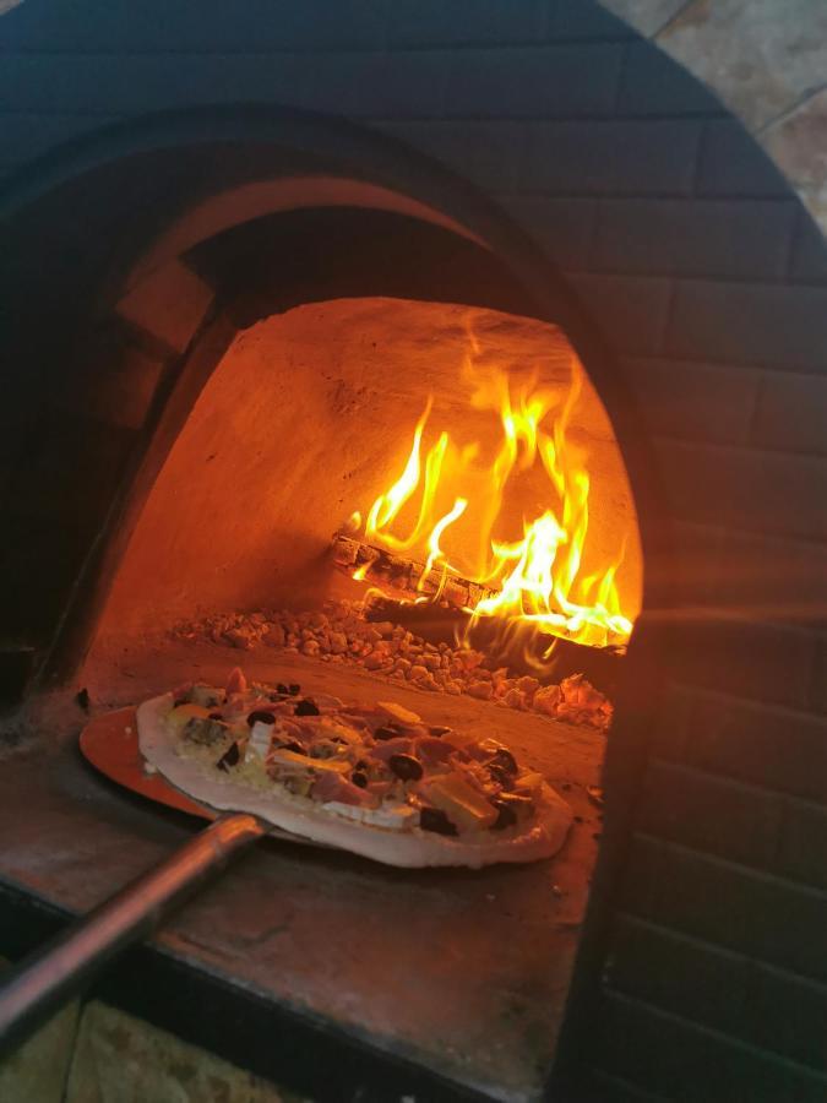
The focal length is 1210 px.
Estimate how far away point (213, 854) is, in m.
0.71
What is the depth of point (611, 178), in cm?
64.1
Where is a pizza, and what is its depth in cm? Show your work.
Pixel: (354, 776)
Endpoints: (137, 721), (567, 827)
Size in the image = sqrt((567 - 137)^2 + (827 - 721)^2) = 443 px
True size ≈ 30.0 cm
Distance from the camera = focal length * true size / size in the image = 1210 * 30.0 / 443 = 81.9 cm
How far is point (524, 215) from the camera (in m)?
0.65
